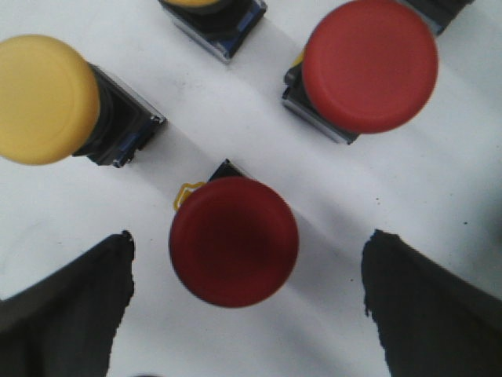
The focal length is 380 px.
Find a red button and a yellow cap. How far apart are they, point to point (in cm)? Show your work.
Red button: pixel (370, 66), depth ≈ 10.8 cm
Yellow cap: pixel (49, 94), depth ≈ 11.1 cm
Gap across the image ≈ 9.1 cm
Depth gap = 11.1 - 10.8 = 0.3 cm
Total distance = sqrt(gap across the image^2 + depth gap^2) = sqrt(9.1^2 + 0.3^2) = 9.1 cm
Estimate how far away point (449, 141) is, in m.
0.183
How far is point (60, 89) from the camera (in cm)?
11.1
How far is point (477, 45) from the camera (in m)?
0.181
